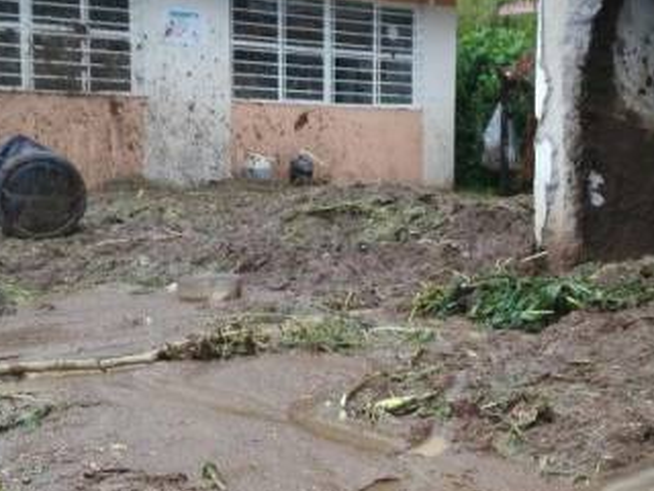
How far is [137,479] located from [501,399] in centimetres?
149

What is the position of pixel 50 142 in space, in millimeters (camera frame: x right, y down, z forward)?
(-2996, -1131, 13122)

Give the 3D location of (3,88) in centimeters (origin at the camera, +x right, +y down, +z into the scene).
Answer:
(-343, -168, 1291)

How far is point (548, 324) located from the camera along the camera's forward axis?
20.4ft

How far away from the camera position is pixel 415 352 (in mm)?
5628

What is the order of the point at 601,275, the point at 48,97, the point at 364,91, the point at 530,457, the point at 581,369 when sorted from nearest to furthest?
the point at 530,457 < the point at 581,369 < the point at 601,275 < the point at 48,97 < the point at 364,91

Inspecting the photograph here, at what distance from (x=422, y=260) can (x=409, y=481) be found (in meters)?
4.58

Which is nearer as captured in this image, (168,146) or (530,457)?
(530,457)

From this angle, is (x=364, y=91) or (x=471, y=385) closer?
(x=471, y=385)

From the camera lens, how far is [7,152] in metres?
10.4

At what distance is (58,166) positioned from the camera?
10036 millimetres

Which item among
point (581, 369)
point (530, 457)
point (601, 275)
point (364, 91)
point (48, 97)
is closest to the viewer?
point (530, 457)

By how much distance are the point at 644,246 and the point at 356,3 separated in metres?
8.48

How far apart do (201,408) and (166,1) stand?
976 centimetres

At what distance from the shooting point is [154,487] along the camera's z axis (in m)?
3.93

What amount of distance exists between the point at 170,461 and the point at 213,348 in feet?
5.06

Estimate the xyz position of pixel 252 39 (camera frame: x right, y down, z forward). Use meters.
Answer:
(-0.91, -2.57, 14.64)

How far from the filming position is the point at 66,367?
5565mm

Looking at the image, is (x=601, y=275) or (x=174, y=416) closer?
(x=174, y=416)

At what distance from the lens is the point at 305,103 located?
1508 cm

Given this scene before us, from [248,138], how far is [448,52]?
11.1 ft

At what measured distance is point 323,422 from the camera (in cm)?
467

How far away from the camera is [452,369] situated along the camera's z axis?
16.9ft
